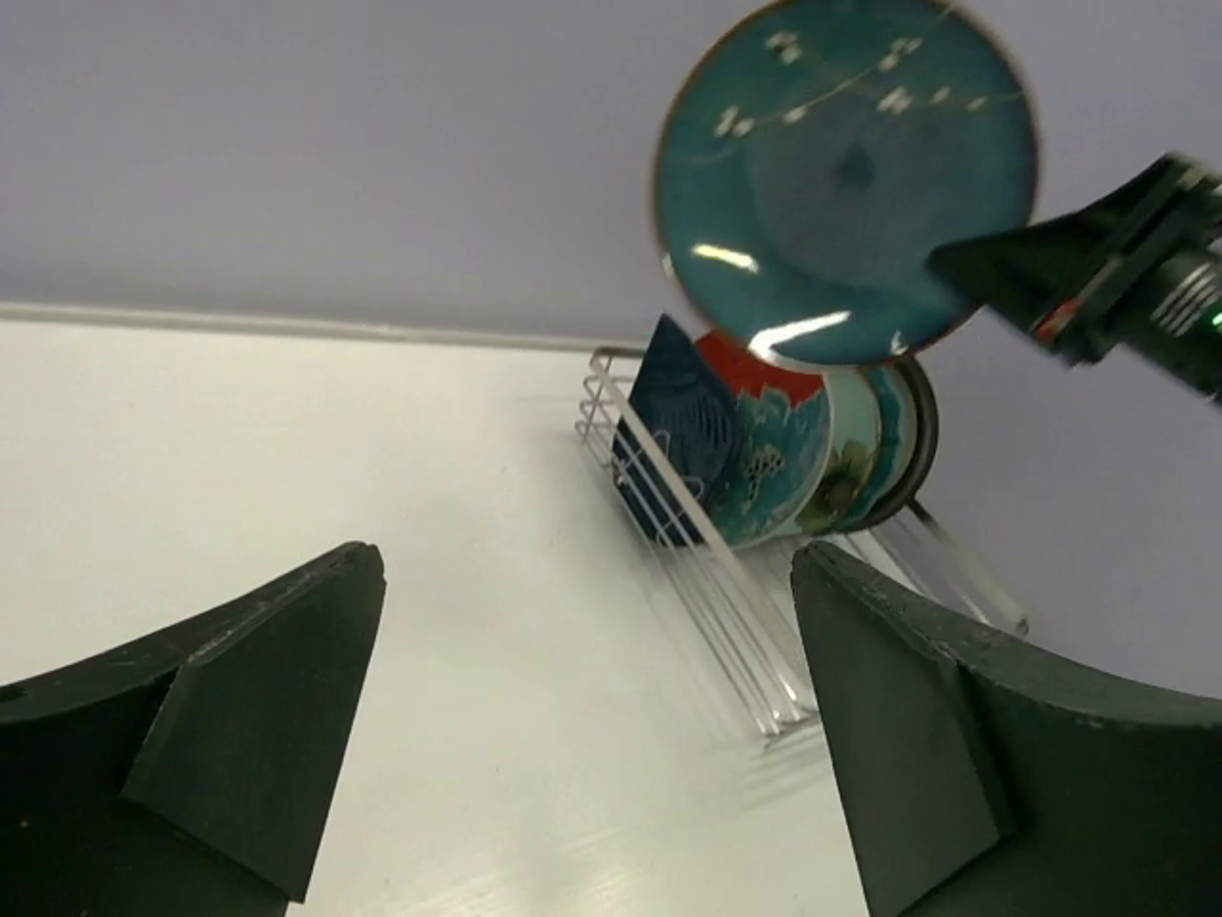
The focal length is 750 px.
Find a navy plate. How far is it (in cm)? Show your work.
Pixel: (846, 134)
Edge pixels: (655, 184), (1035, 184)
Apparent span = 1035 - 655 = 380 px
True span ~ 20.3 cm
Depth = focal length * true span / apparent span = 750 * 20.3 / 380 = 40.1 cm
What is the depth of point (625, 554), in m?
0.690
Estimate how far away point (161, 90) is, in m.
0.558
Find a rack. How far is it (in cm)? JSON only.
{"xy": [745, 644], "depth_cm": 67.1}
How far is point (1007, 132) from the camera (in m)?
0.390
